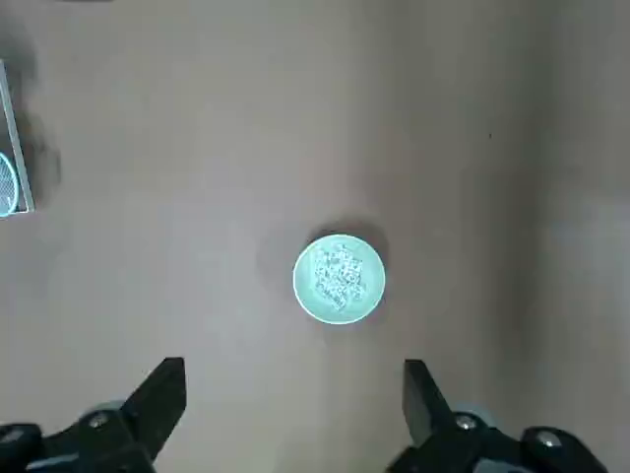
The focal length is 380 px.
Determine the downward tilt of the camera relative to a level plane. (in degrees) 83
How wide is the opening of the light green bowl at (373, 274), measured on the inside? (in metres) 0.125
